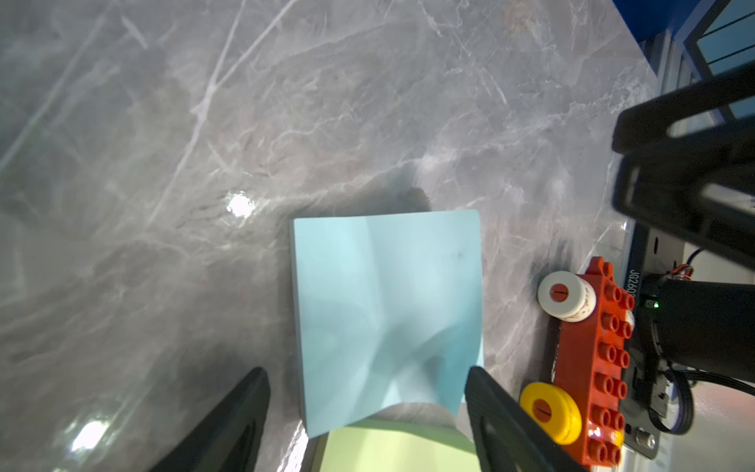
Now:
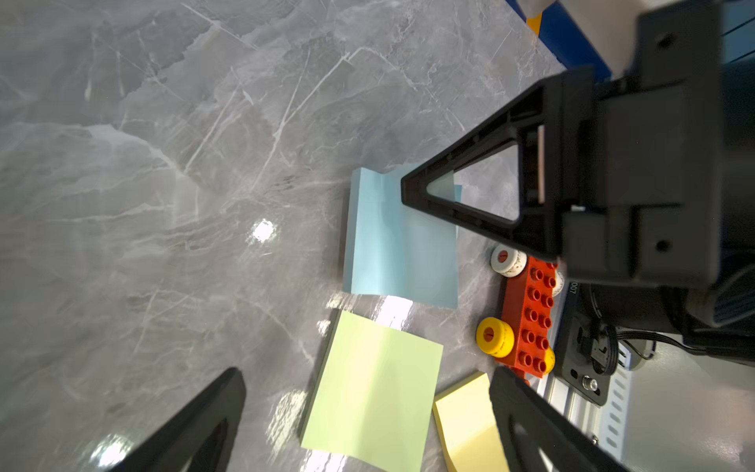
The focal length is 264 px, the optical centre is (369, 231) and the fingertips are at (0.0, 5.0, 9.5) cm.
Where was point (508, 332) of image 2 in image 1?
[573, 411]
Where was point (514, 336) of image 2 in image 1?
[581, 416]
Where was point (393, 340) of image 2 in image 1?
[414, 451]
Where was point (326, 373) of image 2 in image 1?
out of view
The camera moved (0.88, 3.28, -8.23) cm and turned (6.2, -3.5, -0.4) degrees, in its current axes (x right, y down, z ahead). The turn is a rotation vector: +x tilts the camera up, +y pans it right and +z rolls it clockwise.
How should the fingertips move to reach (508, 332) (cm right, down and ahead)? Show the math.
In image 1: (573, 411)
Lens distortion: small
With the camera's turn undone = (573, 411) rotated by (-6.2, 3.5, 0.4) degrees = (619, 470)
Shift in y = 470 - 332 = 138 px
Pixels from centre = 470 - 231 = 239 px
Depth = (focal length × move down - pixels from centre × move ahead) / shift = (264 × 3.28 - 239 × (-8.23)) / 138 = (865.92 - (-1966.97)) / 138 = 2832.89 / 138 = 20.5 cm
Right of the camera ≈ 10.8 cm
Down from the camera ≈ 7.4 cm
From the fingertips = (right, down, depth) - fingertips = (10.8, 7.4, 20.5) - (0.0, 5.0, 9.5) = (10.8, 2.4, 11.0) cm
Would the fingertips close on that exact spot? no
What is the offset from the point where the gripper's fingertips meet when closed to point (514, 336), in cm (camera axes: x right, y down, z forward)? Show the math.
In image 1: (581, 416)
Lens distortion: small
With the camera's turn undone = (581, 416) rotated by (-6.2, 3.5, 0.4) degrees = (629, 477)
Shift in y = 477 - 336 = 141 px
Pixels from centre = 477 - 231 = 246 px
Depth = (focal length × move down - pixels from centre × move ahead) / shift = (264 × 3.28 - 246 × (-8.23)) / 141 = (865.92 - (-2024.58)) / 141 = 2890.5 / 141 = 20.5 cm
Right of the camera ≈ 11.3 cm
Down from the camera ≈ 7.7 cm
From the fingertips = (right, down, depth) - fingertips = (11.3, 7.7, 20.5) - (0.0, 5.0, 9.5) = (11.3, 2.7, 11.0) cm
Would the fingertips close on that exact spot? no
